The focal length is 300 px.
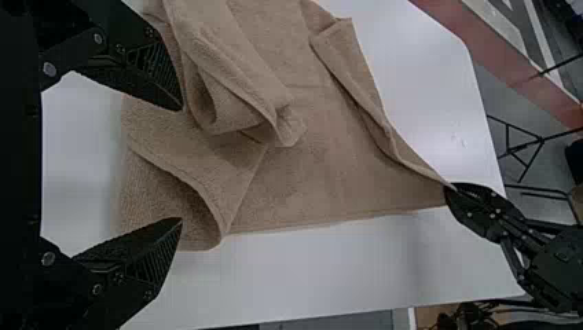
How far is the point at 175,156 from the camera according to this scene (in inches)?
10.08

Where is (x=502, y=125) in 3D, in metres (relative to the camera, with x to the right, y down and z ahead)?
(2.066, -0.373, 2.891)

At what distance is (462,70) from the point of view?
0.70 metres

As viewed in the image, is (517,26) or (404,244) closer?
(404,244)

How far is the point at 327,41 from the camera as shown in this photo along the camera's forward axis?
0.42 metres

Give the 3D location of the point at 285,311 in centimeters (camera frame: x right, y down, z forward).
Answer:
(-0.6, 14.3, 28.7)

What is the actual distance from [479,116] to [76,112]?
2.451ft

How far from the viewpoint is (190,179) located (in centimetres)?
24.4

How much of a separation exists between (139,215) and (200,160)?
0.07 metres

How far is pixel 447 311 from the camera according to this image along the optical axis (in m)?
1.51

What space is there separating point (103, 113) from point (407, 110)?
1.467 ft

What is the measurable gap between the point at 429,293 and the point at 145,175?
1.284 ft

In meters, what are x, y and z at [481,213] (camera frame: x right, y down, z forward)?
(0.244, 0.064, 0.379)

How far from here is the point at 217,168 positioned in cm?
26.8

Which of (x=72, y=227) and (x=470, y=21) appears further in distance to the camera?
(x=470, y=21)

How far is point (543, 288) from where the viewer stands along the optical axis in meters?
0.32

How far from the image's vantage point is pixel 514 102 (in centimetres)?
341.2

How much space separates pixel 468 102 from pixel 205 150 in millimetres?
628

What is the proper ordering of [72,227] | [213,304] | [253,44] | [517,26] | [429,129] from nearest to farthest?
[72,227], [213,304], [253,44], [429,129], [517,26]

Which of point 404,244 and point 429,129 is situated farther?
point 429,129

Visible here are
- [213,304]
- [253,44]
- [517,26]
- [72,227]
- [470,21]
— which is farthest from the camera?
[517,26]

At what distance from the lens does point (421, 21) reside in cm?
64.9

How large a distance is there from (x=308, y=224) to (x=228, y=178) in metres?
0.11
